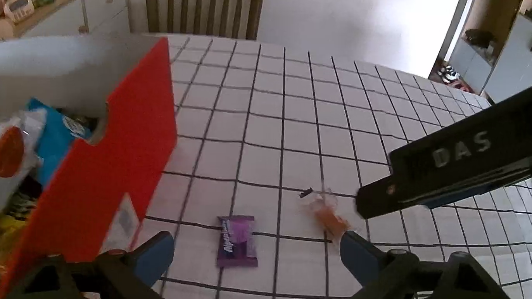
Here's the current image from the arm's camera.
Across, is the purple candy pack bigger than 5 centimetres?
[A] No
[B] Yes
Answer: A
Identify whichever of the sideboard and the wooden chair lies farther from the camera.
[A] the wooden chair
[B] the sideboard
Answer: A
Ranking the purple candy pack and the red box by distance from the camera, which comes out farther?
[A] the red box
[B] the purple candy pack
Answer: B
